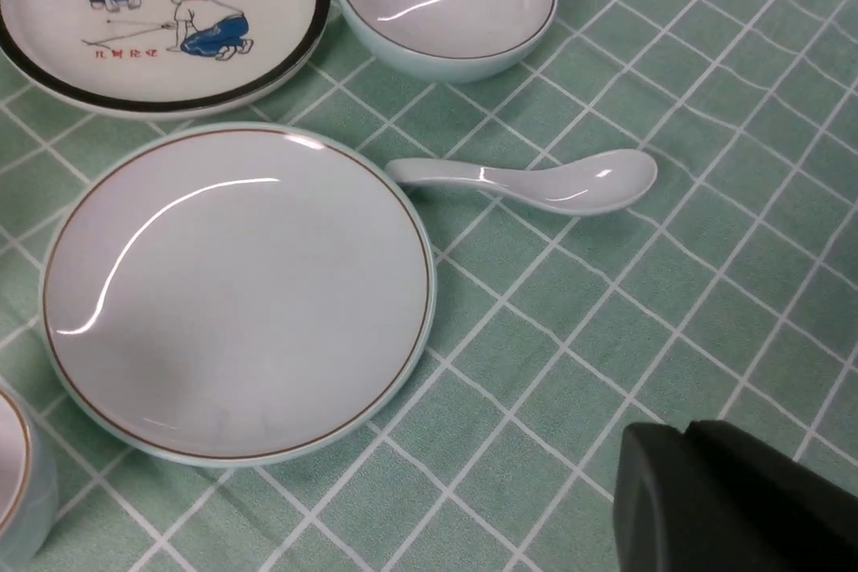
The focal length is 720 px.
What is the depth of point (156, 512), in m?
0.303
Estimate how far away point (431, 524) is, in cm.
31.3
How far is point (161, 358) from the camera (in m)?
0.325
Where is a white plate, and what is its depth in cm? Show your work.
Pixel: (240, 284)
Endpoints: (46, 333), (432, 256)
Apparent size = √((432 - 46)² + (333 - 256)²) = 394 px
Real size ≈ 17.7 cm
Distance from the camera = focal length × real size / apparent size = 720 × 17.7 / 394 = 32.3 cm
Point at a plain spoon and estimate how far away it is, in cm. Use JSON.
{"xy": [589, 187], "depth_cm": 38.9}
